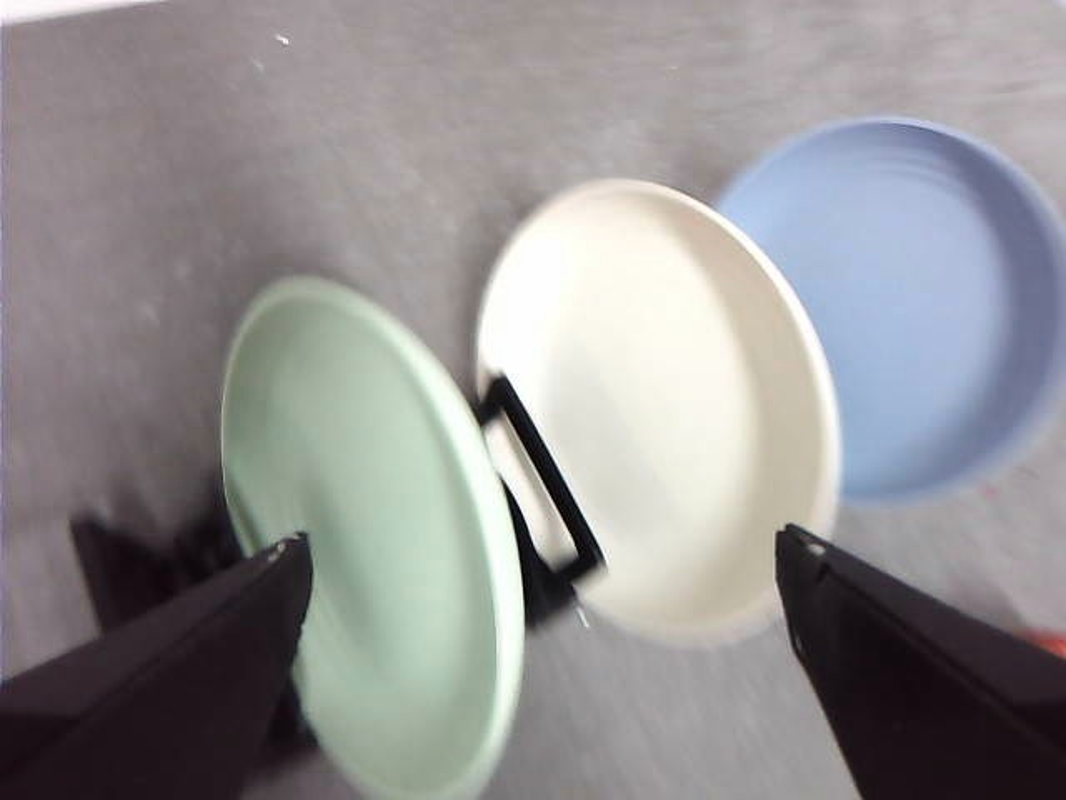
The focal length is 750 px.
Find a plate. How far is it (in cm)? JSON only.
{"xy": [916, 242], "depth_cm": 38.7}
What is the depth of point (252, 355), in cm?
31.3
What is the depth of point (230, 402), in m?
0.325
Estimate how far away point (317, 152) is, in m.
0.500
